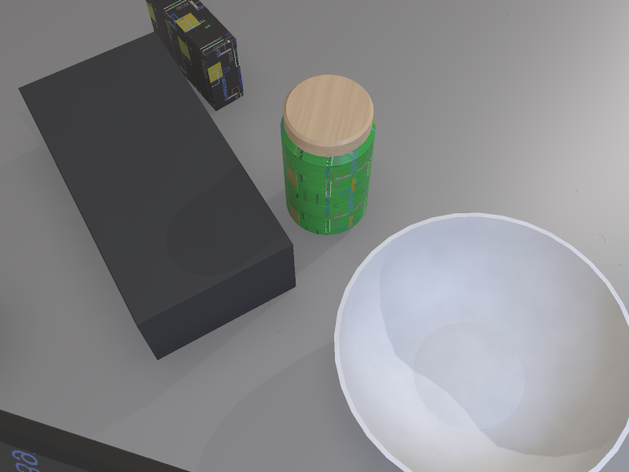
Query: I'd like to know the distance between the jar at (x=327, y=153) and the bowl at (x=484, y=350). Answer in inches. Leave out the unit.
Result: 7.1
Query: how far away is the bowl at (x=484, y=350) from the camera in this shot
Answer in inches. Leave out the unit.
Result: 20.0
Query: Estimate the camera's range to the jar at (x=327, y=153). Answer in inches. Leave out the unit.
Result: 18.0
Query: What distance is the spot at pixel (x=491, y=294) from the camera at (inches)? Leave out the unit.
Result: 20.4
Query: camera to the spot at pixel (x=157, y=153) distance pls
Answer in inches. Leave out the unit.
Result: 20.1
